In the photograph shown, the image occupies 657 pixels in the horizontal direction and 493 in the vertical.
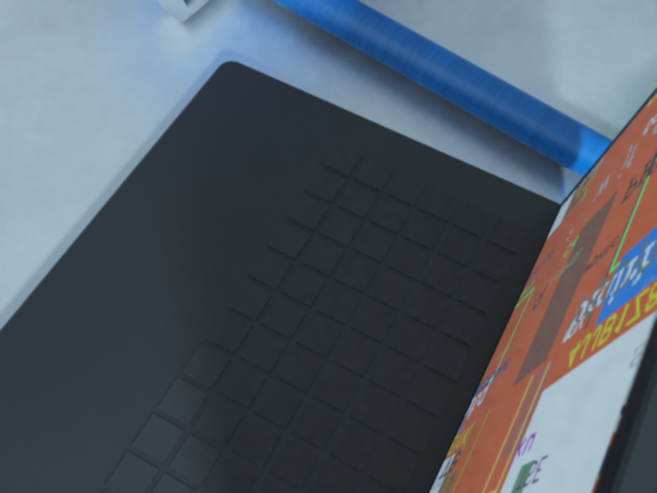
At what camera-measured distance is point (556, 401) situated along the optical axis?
20.5 cm

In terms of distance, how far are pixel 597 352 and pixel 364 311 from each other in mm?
177

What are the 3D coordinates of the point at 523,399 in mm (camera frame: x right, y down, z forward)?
(62, 49, 242)

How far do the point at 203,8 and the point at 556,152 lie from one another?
0.233 m

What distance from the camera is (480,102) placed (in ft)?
1.377

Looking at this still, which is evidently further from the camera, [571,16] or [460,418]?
[571,16]

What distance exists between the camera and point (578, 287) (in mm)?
252

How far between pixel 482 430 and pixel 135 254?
19.1cm

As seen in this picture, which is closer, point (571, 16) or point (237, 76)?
point (237, 76)

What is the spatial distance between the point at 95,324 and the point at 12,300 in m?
0.051

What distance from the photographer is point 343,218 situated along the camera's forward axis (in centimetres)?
38.7

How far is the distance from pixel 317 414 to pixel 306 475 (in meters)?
0.027

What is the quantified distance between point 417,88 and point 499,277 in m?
0.136

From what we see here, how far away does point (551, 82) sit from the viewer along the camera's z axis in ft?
1.490

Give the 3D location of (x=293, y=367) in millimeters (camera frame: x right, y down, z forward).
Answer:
(-16, 55, 347)

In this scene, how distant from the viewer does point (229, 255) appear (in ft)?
1.233

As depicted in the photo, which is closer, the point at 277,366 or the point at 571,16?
the point at 277,366

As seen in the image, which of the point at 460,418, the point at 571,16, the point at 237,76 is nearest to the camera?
the point at 460,418

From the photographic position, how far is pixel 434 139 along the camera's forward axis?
0.431 m

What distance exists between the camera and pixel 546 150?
41.2 centimetres

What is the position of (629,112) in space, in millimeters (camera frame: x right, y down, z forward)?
(176, -78, 444)

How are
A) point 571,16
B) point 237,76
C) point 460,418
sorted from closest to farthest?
point 460,418 → point 237,76 → point 571,16

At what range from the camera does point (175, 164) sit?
402 millimetres
